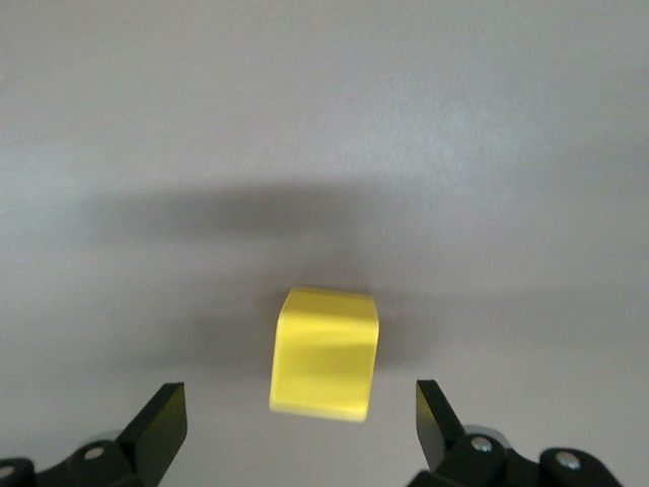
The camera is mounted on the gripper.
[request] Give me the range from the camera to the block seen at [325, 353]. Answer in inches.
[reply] 7.5 inches
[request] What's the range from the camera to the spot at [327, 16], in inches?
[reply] 8.3 inches
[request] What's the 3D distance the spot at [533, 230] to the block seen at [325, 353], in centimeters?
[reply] 14.0 centimeters
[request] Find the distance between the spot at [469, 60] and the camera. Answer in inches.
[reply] 8.4 inches
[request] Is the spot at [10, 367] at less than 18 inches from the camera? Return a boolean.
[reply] True
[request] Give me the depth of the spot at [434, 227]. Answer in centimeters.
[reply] 22.8 centimeters
